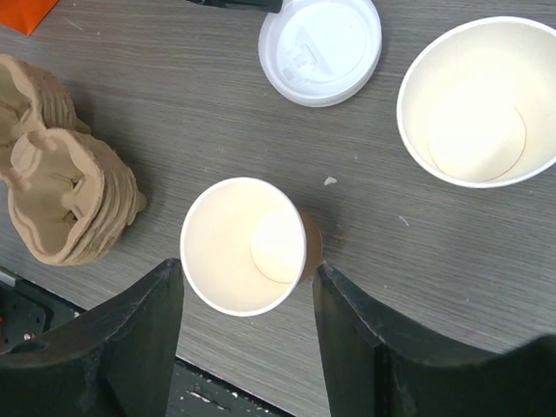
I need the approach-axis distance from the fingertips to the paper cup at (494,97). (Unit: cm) The paper cup at (494,97) is 16.5 centimetres ahead.
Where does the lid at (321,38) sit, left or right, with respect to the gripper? Right.
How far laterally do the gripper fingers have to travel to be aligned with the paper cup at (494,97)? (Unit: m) It's 0.167 metres right.
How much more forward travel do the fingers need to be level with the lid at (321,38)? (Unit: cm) Roughly 23.3 centimetres.
